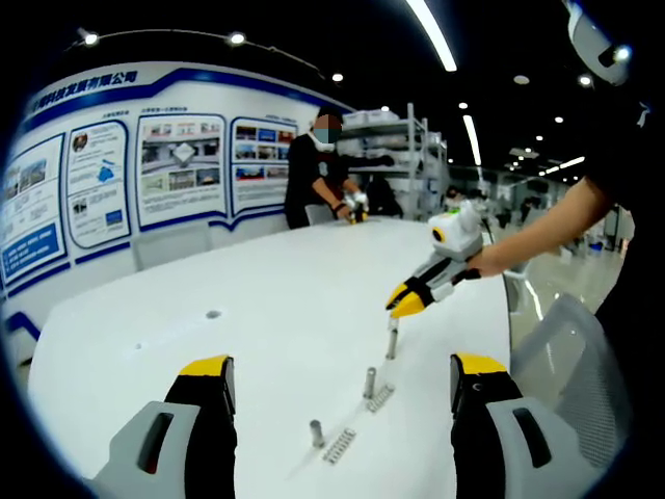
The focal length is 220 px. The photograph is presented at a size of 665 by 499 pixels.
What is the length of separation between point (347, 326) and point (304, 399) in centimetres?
19.3

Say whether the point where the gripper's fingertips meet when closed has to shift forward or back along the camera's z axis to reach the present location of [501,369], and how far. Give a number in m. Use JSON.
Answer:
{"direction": "back", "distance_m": 0.043}

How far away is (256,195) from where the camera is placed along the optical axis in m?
2.327

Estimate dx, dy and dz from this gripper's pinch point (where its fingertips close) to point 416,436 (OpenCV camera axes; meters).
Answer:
(0.093, 0.167, 0.076)

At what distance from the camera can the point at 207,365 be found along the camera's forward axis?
8.3 cm

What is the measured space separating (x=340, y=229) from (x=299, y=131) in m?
1.970

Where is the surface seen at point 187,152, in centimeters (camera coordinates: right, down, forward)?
(-142.2, -96.4, 155.1)

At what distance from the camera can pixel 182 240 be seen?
0.850 meters

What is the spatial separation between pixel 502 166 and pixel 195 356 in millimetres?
6015

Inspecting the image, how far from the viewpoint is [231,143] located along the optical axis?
1904 mm

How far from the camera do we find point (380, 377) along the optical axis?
0.300m

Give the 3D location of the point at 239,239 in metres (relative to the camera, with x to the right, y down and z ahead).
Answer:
(-1.102, -0.167, 2.275)

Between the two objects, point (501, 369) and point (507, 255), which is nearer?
point (501, 369)

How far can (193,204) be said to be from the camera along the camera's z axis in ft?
5.750

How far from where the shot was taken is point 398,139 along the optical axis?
9.499 feet

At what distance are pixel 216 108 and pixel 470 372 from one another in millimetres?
2551

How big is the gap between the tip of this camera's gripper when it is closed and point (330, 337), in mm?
303

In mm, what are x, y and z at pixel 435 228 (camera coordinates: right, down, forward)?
(143, -39, 301)

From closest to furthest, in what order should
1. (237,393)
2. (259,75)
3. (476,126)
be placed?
(237,393) → (259,75) → (476,126)

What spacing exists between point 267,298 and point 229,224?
1920 mm

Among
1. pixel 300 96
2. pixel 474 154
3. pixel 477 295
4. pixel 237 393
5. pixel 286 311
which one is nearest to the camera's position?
pixel 237 393

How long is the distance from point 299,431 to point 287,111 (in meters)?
3.019

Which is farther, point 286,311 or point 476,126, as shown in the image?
point 476,126

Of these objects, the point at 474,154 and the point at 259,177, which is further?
the point at 474,154

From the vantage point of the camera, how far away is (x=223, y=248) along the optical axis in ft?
3.192

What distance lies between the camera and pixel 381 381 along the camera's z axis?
293 mm

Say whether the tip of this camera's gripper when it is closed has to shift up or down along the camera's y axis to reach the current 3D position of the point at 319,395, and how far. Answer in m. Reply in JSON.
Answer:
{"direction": "down", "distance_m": 0.143}
